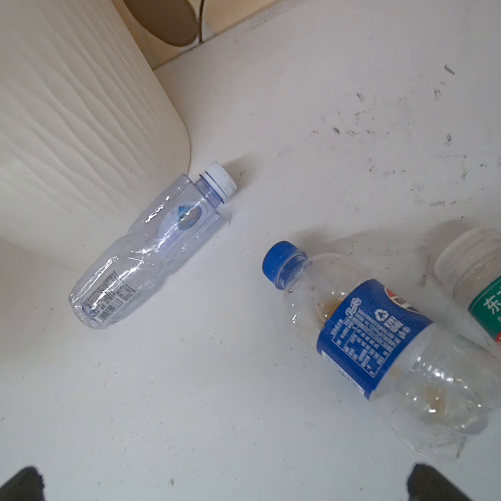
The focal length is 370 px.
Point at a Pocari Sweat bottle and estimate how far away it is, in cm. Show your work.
Pixel: (182, 219)
Edge pixels: (79, 318), (228, 174)
Span in pixels = √((228 − 79)² + (318 − 174)²) = 207 px
Actual span ≈ 18.1 cm
Depth = focal length × actual span / span in pixels = 370 × 18.1 / 207 = 32.4 cm
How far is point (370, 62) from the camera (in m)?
0.353
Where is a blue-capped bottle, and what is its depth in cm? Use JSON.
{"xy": [426, 376], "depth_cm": 18.5}
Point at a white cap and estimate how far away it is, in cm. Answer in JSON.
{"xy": [480, 242], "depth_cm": 20.9}
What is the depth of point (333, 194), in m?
0.316
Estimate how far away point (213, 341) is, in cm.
31.5
